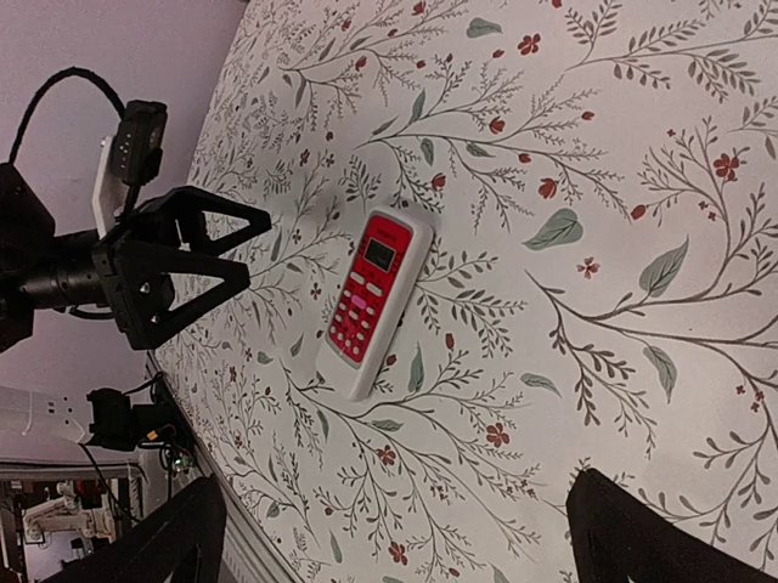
[request] For the remote at (371,301), what's the left/right correction for the gripper (inches)?
[reply] left by 0.5
[request] In the direction the gripper is pointing, how far off is the remote at (371,301) (inches)? Digits only.
[reply] 7.1
